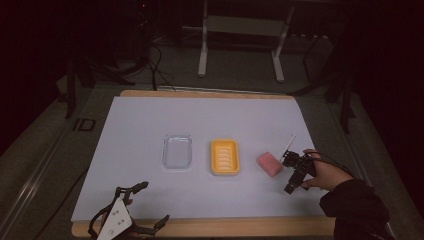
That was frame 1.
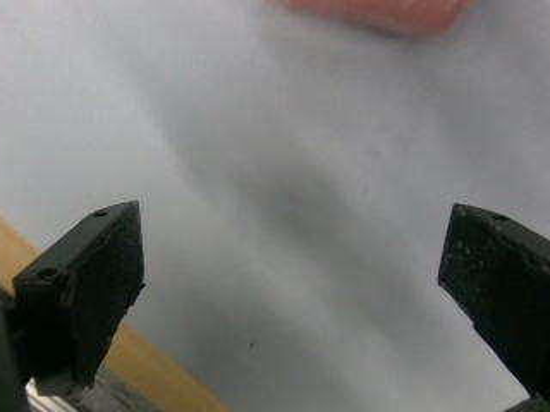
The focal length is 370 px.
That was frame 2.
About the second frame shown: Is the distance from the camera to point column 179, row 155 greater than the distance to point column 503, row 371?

no

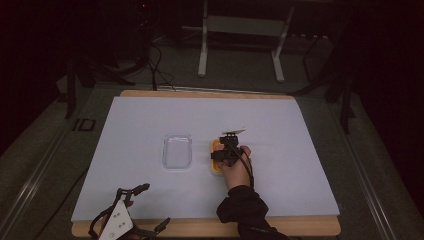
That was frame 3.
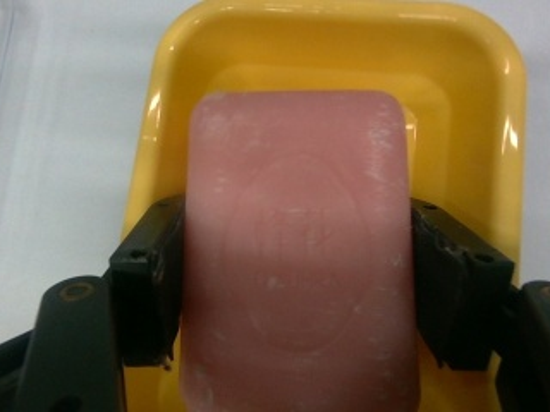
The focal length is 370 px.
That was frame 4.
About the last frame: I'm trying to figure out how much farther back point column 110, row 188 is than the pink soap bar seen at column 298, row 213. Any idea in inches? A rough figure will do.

Roughly 2in.

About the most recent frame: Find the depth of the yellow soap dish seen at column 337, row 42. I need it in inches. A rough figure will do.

4in from the camera.

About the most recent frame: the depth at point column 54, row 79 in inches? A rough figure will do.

Approximately 5in.

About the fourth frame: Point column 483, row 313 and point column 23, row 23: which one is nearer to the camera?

The nearer one is point column 483, row 313.

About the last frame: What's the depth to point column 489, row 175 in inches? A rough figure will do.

4in.

